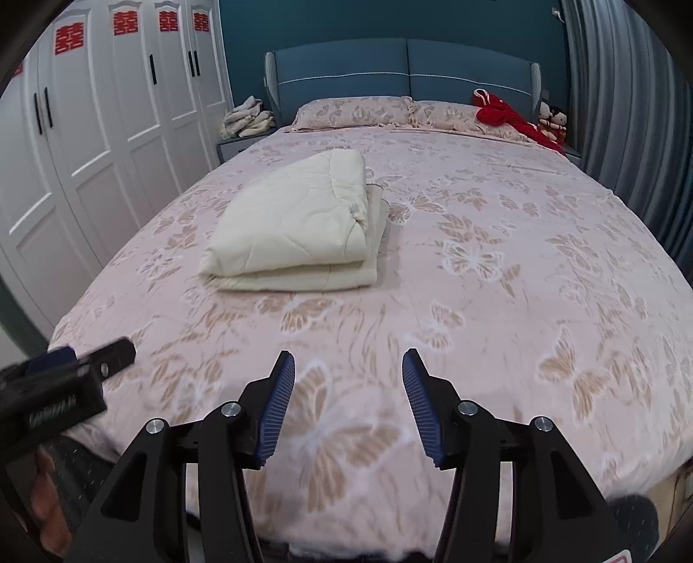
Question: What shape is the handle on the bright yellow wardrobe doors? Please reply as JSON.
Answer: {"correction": "The wardrobe doors are white, not bright yellow", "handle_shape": "long, thin vertical bar"}

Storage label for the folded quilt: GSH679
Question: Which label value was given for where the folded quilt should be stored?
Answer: GSH679

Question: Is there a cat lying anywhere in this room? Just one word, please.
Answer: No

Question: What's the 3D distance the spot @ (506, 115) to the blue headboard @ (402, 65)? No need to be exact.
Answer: They're about 755 mm apart.

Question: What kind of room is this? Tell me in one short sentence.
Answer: It is a bedroom with a large bed in the middle.

